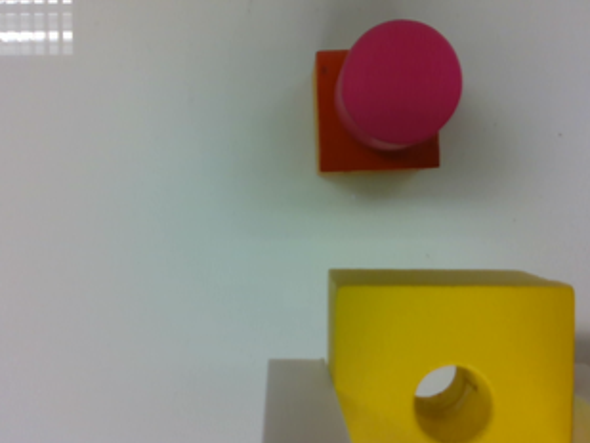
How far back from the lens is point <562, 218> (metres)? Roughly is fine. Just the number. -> 0.23
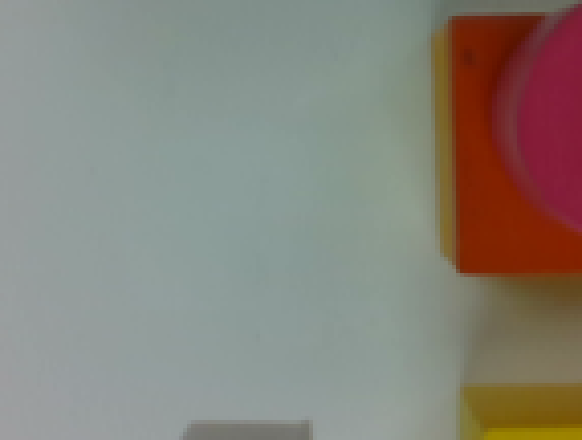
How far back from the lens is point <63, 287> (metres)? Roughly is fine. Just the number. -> 0.22
